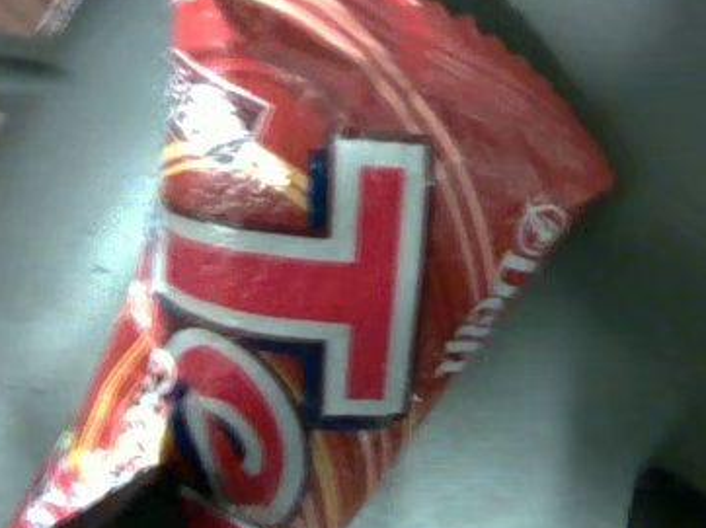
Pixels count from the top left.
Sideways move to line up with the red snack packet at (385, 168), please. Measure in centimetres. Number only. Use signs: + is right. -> -0.1
